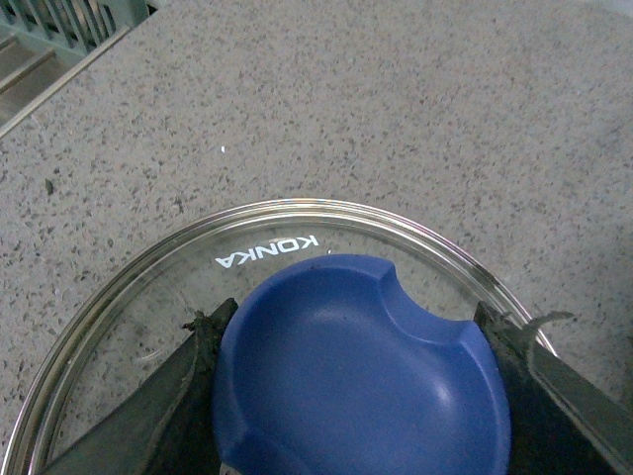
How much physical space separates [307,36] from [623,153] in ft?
0.642

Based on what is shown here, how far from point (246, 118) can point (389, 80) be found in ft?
0.291

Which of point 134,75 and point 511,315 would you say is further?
point 134,75

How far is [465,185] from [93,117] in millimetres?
181

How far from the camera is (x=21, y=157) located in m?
0.169

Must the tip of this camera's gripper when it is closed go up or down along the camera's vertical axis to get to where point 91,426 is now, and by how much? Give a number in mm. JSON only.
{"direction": "down", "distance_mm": 38}

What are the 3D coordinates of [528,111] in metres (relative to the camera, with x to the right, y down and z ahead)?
(0.124, -0.077, 0.229)

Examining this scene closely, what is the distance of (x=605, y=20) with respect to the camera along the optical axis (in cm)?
30.2

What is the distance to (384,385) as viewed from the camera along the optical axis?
8.0 centimetres

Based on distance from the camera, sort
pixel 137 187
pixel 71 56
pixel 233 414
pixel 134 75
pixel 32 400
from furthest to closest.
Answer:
pixel 71 56 > pixel 134 75 > pixel 137 187 > pixel 32 400 > pixel 233 414

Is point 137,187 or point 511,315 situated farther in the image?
point 137,187

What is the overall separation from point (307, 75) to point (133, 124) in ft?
0.317

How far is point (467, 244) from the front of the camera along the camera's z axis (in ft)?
0.562

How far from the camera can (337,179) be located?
18.2cm

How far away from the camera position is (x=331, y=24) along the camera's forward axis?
9.93 inches

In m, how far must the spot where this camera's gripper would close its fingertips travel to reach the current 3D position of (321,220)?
0.061

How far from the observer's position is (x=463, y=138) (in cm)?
20.9

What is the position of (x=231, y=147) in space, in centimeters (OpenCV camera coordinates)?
(-4.0, -4.5, 18.5)

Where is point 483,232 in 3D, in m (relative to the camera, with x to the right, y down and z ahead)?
(0.075, -0.005, 0.177)

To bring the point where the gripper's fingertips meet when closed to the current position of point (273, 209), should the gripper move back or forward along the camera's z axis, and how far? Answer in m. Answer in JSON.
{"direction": "forward", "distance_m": 0.052}

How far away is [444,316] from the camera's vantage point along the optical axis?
5.90 inches

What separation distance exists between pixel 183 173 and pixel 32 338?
84mm

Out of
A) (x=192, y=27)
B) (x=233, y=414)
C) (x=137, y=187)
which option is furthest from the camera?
(x=192, y=27)

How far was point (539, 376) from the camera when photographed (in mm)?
73

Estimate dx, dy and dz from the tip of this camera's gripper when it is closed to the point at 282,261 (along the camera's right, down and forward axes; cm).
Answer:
(-2.3, -1.1, 4.9)

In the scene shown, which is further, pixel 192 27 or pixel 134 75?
pixel 192 27

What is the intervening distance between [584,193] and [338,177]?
12.6 cm
